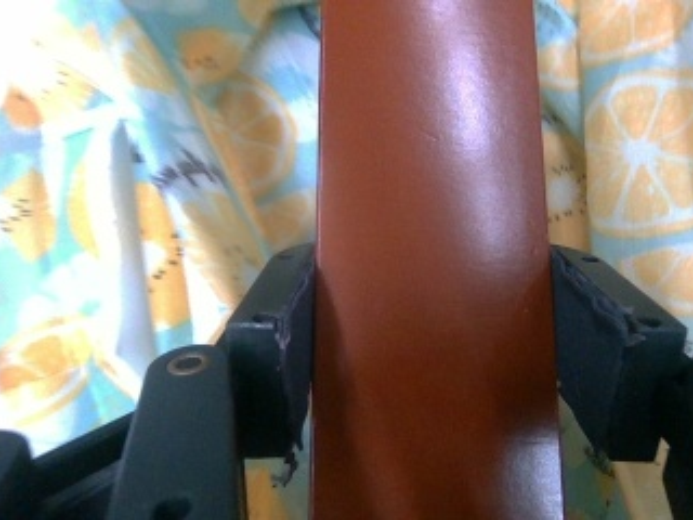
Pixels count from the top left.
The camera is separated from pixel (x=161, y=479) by 4.8 cm.
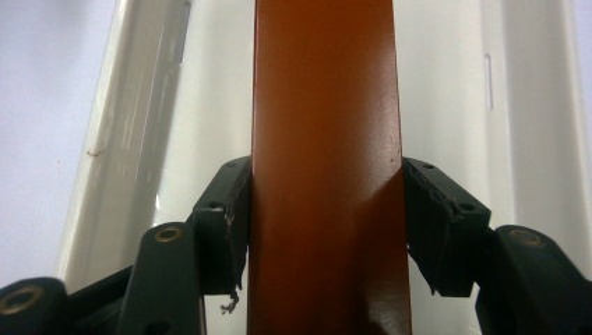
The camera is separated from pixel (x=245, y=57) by 15.6 cm.
